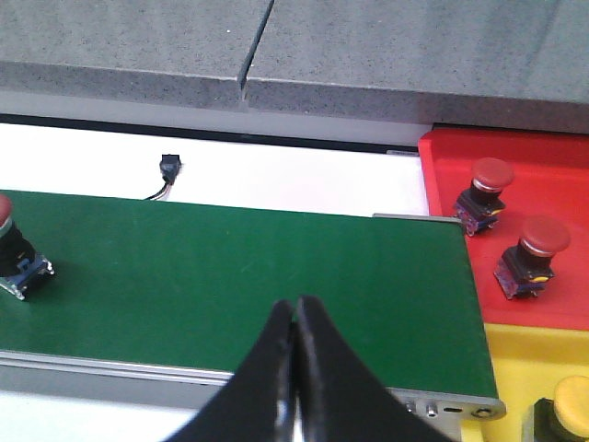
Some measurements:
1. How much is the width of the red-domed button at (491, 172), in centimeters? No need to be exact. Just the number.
4
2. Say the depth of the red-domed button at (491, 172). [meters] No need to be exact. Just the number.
0.42
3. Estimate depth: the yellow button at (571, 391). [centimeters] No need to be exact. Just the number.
28
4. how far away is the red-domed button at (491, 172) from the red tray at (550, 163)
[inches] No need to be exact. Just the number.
6
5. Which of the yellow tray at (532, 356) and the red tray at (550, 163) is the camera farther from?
red tray
